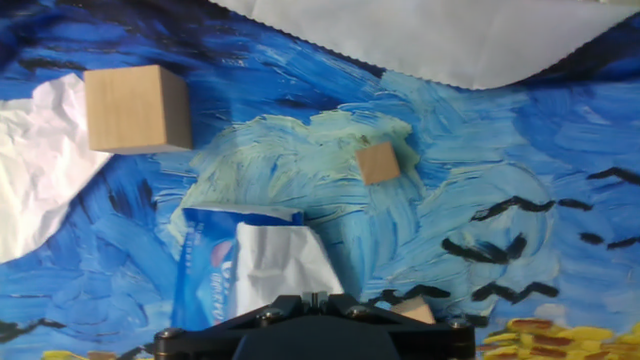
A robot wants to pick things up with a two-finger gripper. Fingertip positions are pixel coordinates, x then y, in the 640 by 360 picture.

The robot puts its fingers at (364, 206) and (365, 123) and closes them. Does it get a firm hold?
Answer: Yes

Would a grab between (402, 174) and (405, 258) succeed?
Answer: No

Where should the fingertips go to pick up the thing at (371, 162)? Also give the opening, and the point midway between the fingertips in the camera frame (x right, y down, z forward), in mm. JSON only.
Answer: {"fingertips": [[346, 172], [404, 155]], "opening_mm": 51, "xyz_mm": [44, -10, 383]}

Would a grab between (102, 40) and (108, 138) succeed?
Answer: No

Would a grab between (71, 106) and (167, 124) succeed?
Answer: No

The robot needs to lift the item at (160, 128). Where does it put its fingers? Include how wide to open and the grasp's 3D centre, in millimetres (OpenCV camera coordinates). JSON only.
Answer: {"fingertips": [[133, 65], [149, 161]], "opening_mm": 79, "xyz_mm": [-148, -51, 369]}

